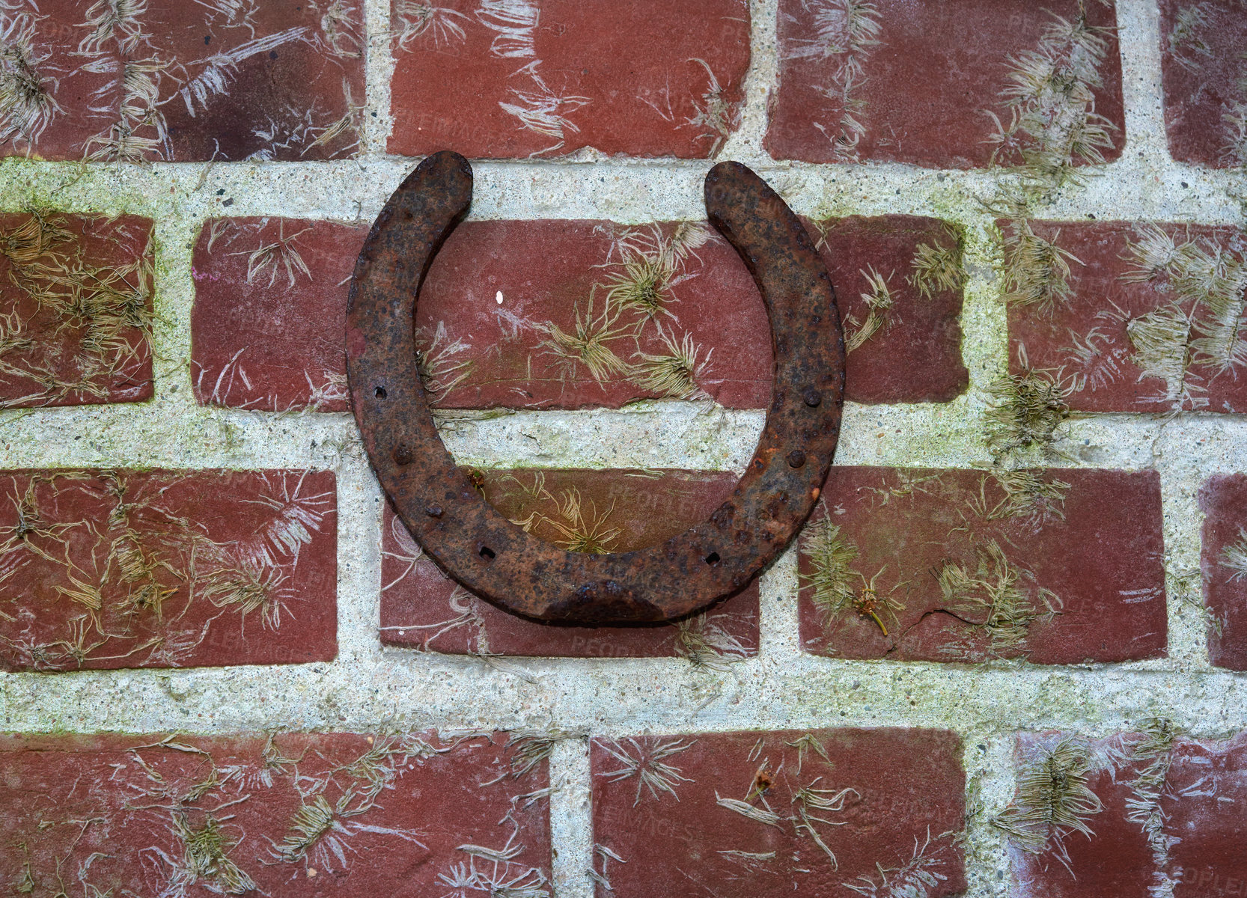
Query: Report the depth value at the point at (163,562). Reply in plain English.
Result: The estimated depth of the point at (163,562) from the camera is 38.0 centimetres.
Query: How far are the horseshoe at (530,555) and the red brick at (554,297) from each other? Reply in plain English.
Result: The red brick at (554,297) lies at a distance from the horseshoe at (530,555) of about 7.7 centimetres.
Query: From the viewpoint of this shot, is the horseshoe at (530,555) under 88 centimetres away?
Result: yes
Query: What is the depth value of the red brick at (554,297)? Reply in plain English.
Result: The distance from the camera to the red brick at (554,297) comes out to 39.0 centimetres.
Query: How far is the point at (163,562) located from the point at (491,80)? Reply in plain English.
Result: The vector from the point at (163,562) to the point at (491,80) has a length of 17.0 centimetres.
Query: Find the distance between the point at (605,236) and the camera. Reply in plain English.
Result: The point at (605,236) sits 39.1 centimetres from the camera.
